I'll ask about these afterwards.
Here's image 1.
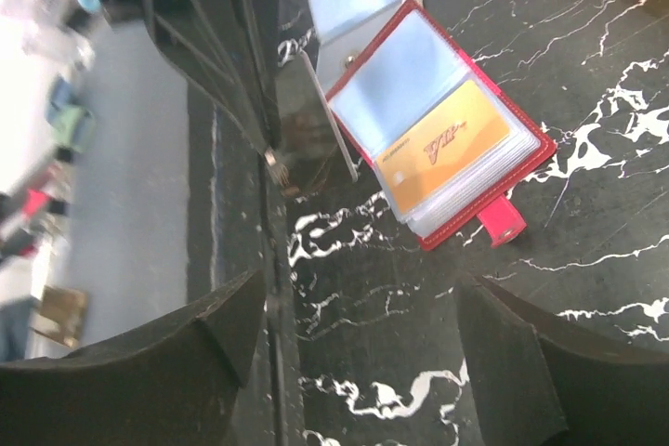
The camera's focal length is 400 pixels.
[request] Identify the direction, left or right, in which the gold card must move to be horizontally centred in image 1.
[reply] left
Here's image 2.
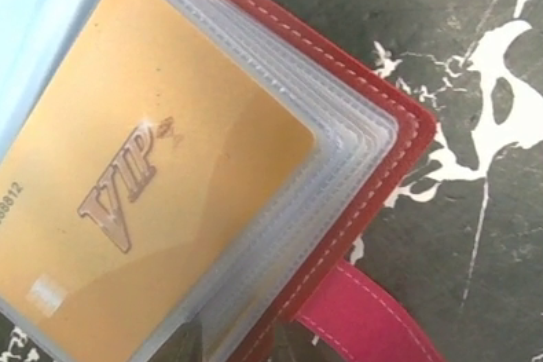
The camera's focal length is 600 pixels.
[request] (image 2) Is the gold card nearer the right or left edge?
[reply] left
